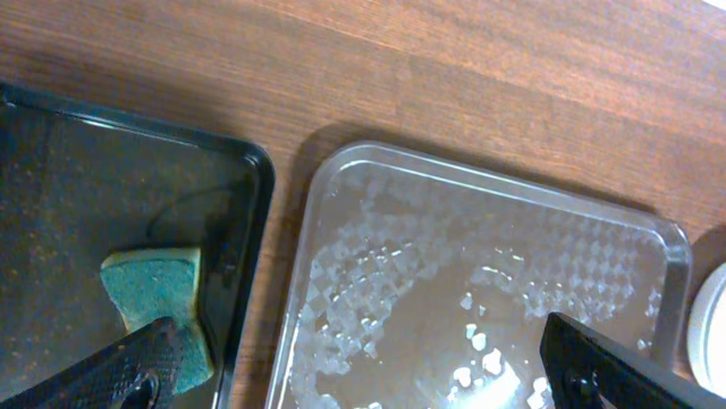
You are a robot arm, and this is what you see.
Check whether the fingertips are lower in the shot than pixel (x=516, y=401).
no
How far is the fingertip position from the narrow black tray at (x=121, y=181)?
9.1 in
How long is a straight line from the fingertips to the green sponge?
7.5 in
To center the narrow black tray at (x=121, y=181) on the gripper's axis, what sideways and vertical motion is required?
6.5 in to the left / 0.9 in down
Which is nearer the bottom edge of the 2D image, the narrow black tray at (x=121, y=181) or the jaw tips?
the jaw tips
